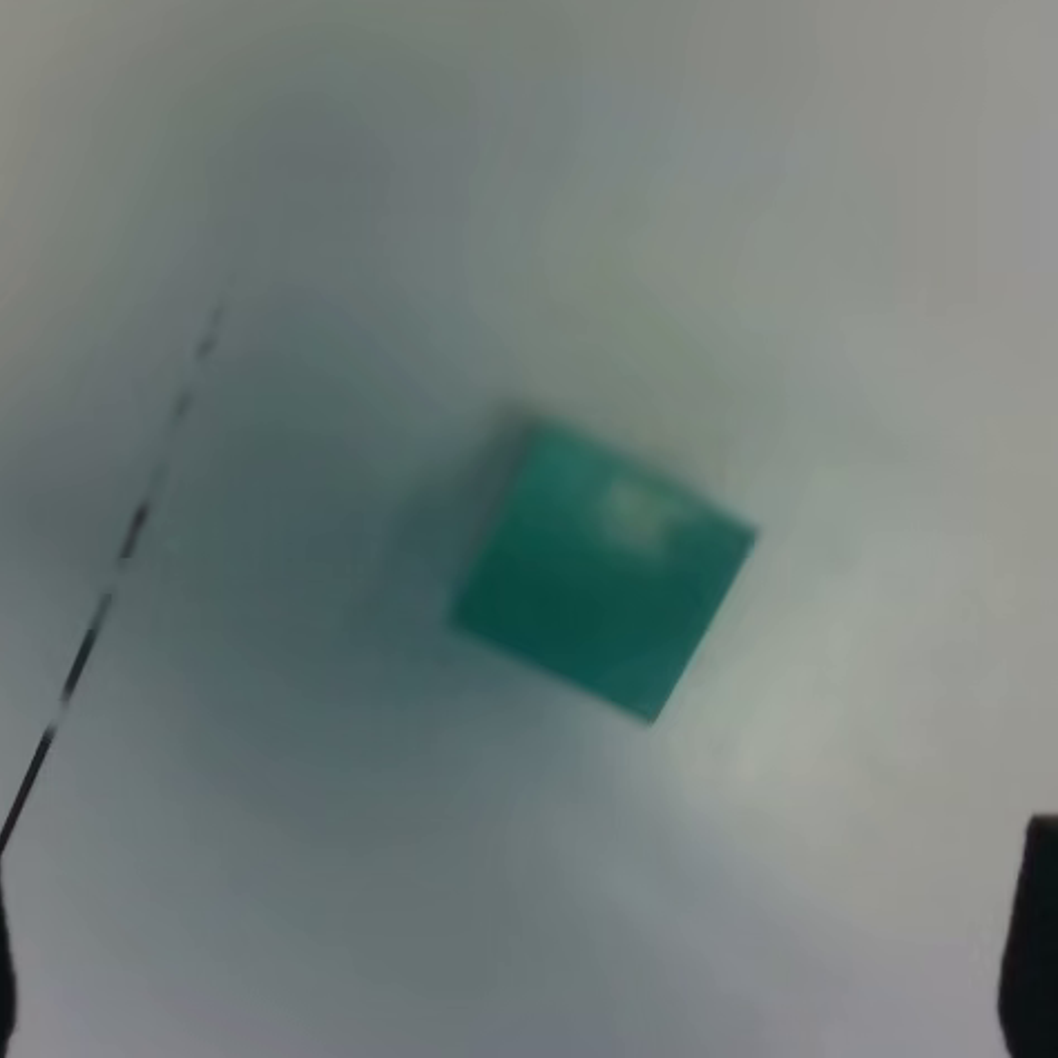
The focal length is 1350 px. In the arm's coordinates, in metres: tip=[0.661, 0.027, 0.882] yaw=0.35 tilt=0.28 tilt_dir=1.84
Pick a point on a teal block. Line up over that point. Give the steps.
Teal block: pixel (606, 568)
Spot straight below the gripper: (480, 610)
Gap right in the image ≈ 0.023 m
Gap up in the image ≈ 0.008 m
Image right, in the arm's axes = (cos(yaw), sin(yaw)) = (cos(0.35), sin(0.35)) = (0.939, 0.343)
Image up, in the arm's axes = (-sin(yaw), cos(yaw)) = (-0.343, 0.939)
Move = gap right × image right + gap up × image up = 0.023 × (0.939, 0.343) + 0.008 × (-0.343, 0.939) = (0.019, 0.015) m
New position = tip + move = (0.661, 0.027) + (0.019, 0.015) = (0.680, 0.042) m
Distance to move = √(0.019² + 0.015²) = 0.024 m
Lined up before moving (within 0.02 m)? 0.024 ≥ 0.02, so no
